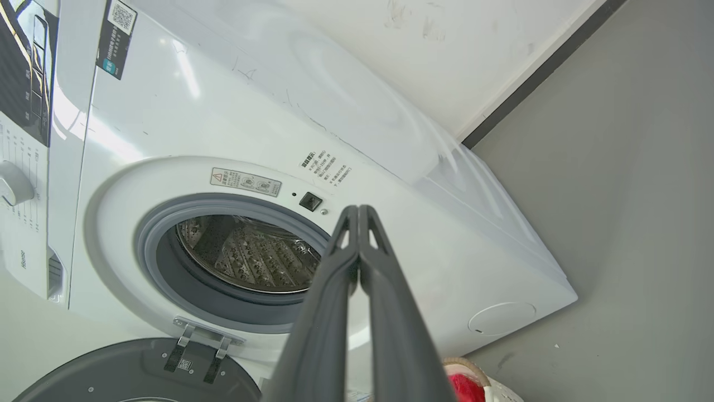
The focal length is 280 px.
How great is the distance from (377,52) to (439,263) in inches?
25.80

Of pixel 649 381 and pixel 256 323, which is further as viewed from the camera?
pixel 256 323

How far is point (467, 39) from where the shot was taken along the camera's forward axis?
755 millimetres

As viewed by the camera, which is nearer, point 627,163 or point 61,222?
point 61,222

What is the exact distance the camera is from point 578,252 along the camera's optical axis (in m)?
0.506

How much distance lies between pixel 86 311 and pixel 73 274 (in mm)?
113

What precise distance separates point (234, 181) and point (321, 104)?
0.141m

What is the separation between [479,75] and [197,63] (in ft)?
2.637

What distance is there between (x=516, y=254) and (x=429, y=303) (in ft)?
0.509

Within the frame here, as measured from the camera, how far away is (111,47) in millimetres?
232

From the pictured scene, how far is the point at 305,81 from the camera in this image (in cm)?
33.4

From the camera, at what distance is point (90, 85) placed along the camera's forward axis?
0.826ft

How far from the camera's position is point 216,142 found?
0.282m

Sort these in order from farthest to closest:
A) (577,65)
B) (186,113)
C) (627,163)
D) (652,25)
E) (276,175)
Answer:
(577,65), (652,25), (627,163), (276,175), (186,113)

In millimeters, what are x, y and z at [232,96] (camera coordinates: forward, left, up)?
(255, 115, 95)

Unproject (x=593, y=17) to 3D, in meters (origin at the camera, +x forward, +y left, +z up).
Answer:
(0.690, -0.628, 0.477)

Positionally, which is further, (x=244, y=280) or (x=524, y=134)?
(x=524, y=134)

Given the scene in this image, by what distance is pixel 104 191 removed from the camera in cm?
33.4

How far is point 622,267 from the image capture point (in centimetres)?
43.1

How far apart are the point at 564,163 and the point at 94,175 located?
33.41 inches

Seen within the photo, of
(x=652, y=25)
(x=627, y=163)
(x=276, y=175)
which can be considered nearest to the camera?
(x=276, y=175)

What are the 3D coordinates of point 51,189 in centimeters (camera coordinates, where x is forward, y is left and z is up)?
(33.1, 38.7, 1.1)

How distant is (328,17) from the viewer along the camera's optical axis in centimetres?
74.5
